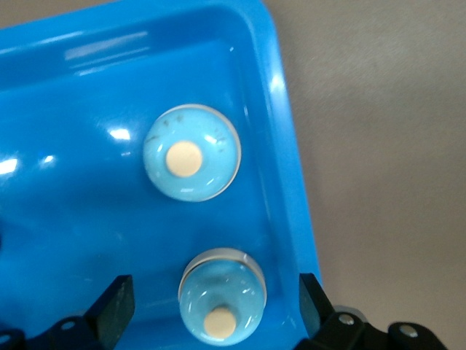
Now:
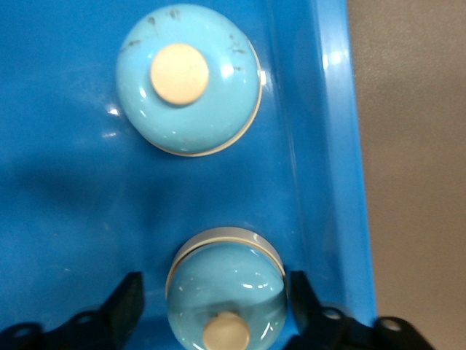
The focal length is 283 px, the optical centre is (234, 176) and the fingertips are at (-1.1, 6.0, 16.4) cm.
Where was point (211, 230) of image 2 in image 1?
[211, 250]
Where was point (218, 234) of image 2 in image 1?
[216, 253]
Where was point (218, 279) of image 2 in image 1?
[215, 285]
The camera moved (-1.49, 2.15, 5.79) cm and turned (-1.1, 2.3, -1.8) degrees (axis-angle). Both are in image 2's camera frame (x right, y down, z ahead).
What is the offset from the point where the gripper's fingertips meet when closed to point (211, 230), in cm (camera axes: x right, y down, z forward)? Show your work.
Match in image 1: (211, 250)
Lens distortion: small
With the camera's turn undone = (211, 250) rotated by (1.1, -2.3, 1.8) degrees = (197, 244)
Shift in x = 197 - 211 = -14 px
Pixels from centre = 197 - 234 = -37 px
Depth = (focal length × move right - pixels from centre × move ahead) / shift = (283 × (-1.49) - (-37) × 5.79) / (-14) = (-421.67 - (-214.23)) / (-14) = -207.44 / (-14) = 14.8 cm
Right of the camera = (x - centre x) × depth / focal length = (211 - 234) × 14.8 / 283 = -1.2 cm
Down from the camera = (y - centre y) × depth / focal length = (230 - 176) × 14.8 / 283 = 2.8 cm
Offset = (right, down, depth) - fingertips = (-1.2, 2.8, 14.8) - (-1.1, 6.0, 16.4) = (-0.1, -3.2, -1.6) cm
Would closing now pinch that exact spot? no
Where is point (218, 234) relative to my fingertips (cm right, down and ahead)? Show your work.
Match in image 1: (216, 253)
Lens distortion: small
With the camera's turn undone = (216, 253) rotated by (1.1, -2.3, 1.8) degrees = (202, 247)
Shift in x = 202 - 218 = -16 px
Pixels from centre = 202 - 234 = -32 px
Depth = (focal length × move right - pixels from centre × move ahead) / shift = (283 × (-1.49) - (-32) × 5.79) / (-16) = (-421.67 - (-185.28)) / (-16) = -236.39 / (-16) = 14.8 cm
Right of the camera = (x - centre x) × depth / focal length = (218 - 234) × 14.8 / 283 = -0.8 cm
Down from the camera = (y - centre y) × depth / focal length = (234 - 176) × 14.8 / 283 = 3.0 cm
Offset = (right, down, depth) - fingertips = (-0.8, 3.0, 14.8) - (-1.1, 6.0, 16.4) = (0.3, -3.0, -1.6) cm
Would closing now pinch that exact spot? no
